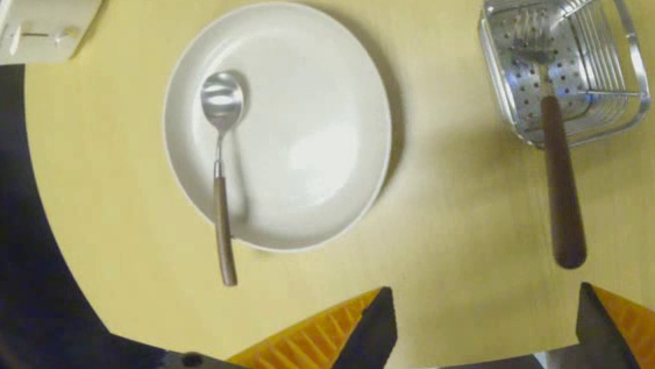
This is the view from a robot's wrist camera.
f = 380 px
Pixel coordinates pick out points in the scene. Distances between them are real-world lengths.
Euclidean distance point [482, 254] to point [495, 325]	0.086 m
Euclidean distance point [360, 100] to point [244, 122]	0.107 m
Euclidean distance point [407, 69] to point [182, 154]	0.218 m
camera depth of point [383, 120]	0.262 m
point [495, 325] range from camera	0.302 m
